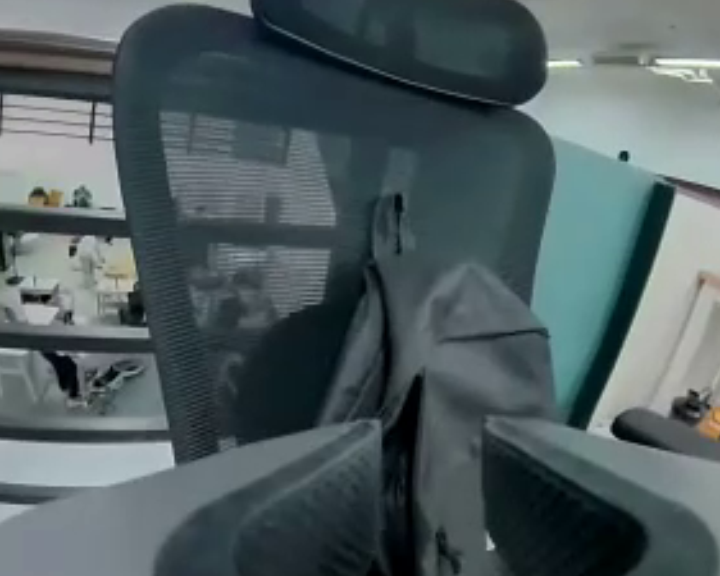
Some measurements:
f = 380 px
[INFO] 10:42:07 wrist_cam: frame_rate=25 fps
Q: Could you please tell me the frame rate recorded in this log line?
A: 25 fps
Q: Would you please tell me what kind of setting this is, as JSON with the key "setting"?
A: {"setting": "indoor office or lab-like workspace"}
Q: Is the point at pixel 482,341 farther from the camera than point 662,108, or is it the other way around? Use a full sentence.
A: Between the point at pixel 482,341 and point 662,108, the more distant from the lens is point 662,108.
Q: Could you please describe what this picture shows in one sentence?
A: A dark mesh-backed office chair with a headrest and a piece of grey fabric with a zip on it fills the view, with gripper fingers at the bottom edge and a room with desks behind.
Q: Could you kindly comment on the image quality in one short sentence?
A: The image is rather soft and low in detail, especially in the background.
